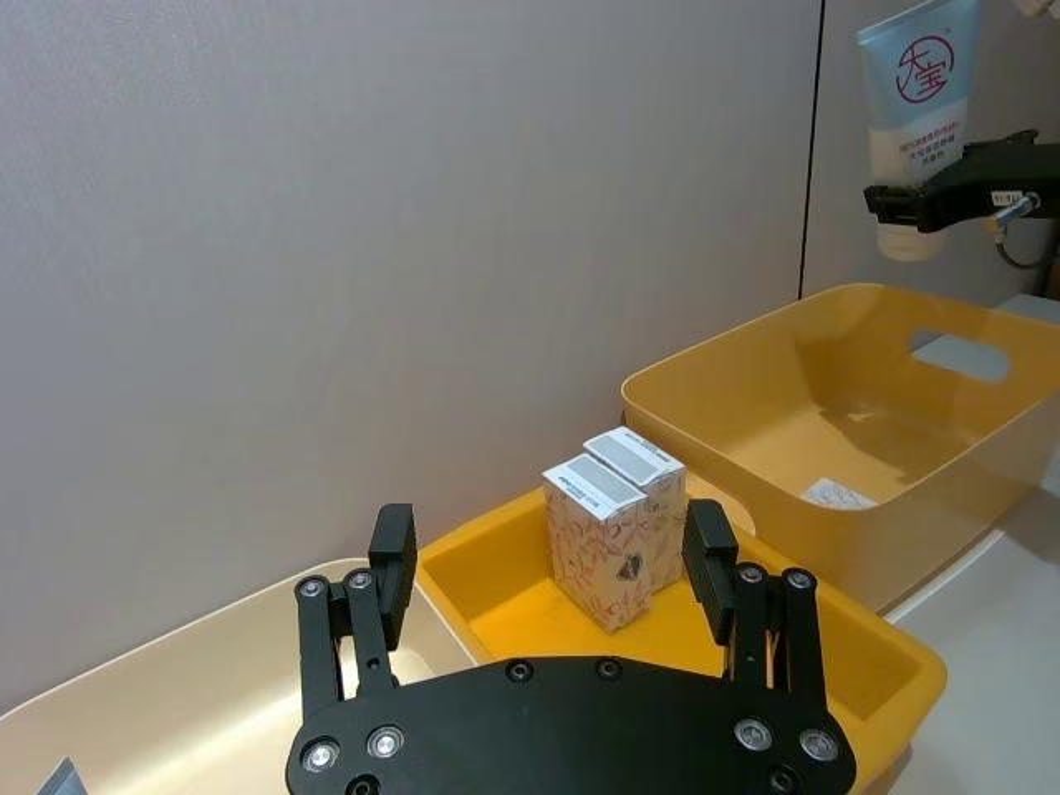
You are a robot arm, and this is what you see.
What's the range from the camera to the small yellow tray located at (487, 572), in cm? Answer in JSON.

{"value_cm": 43.7}

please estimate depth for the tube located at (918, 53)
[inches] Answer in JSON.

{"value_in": 15.6}

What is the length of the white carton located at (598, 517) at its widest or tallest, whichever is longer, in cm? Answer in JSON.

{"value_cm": 11.1}

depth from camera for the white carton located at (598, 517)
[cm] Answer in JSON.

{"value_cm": 37.4}

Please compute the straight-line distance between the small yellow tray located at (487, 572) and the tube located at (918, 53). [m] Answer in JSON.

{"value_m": 0.425}

